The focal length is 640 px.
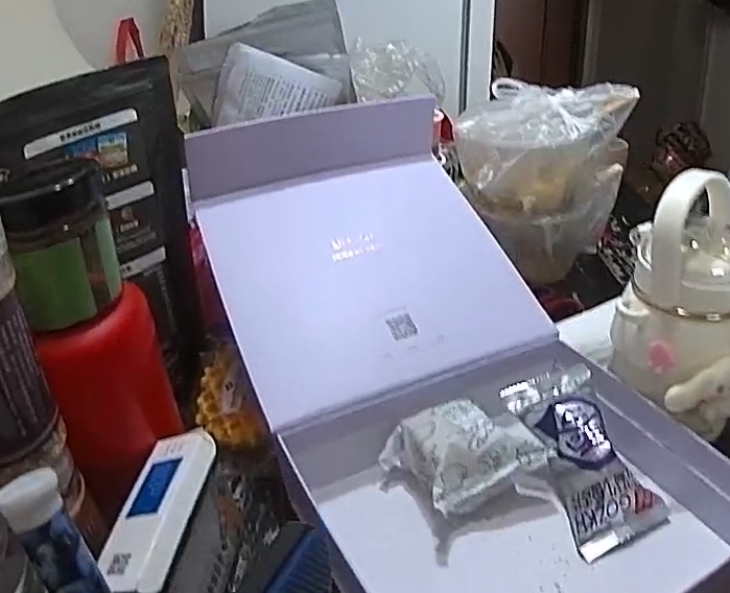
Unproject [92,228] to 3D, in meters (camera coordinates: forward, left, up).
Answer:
(0.325, 0.150, 0.038)

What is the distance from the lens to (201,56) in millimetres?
673

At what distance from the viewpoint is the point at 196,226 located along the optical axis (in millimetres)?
504

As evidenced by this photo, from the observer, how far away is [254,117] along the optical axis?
639 millimetres

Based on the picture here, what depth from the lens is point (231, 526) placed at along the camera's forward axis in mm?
379

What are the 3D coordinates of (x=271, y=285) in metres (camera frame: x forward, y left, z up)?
(0.465, 0.069, 0.008)

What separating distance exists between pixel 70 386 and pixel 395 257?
262 millimetres

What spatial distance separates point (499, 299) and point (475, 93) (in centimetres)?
74.1

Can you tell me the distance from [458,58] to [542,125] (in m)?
0.582

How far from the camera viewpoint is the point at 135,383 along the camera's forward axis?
0.361m

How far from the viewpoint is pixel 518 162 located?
555mm

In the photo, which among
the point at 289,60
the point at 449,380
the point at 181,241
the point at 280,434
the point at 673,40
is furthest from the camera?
the point at 673,40

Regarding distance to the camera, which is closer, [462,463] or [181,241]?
[462,463]

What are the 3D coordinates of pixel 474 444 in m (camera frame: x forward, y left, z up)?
(0.373, -0.064, -0.088)

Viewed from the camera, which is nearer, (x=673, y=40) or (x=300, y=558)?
(x=300, y=558)

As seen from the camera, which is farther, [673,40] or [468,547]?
[673,40]

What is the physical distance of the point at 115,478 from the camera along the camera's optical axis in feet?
1.175

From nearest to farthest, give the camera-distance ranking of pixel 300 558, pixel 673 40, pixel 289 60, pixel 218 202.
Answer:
pixel 300 558 < pixel 218 202 < pixel 289 60 < pixel 673 40

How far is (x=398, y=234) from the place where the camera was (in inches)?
20.06

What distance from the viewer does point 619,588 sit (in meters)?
0.319

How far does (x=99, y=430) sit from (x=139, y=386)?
0.036m

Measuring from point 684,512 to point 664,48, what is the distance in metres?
2.992

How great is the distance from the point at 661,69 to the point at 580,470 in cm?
301.5
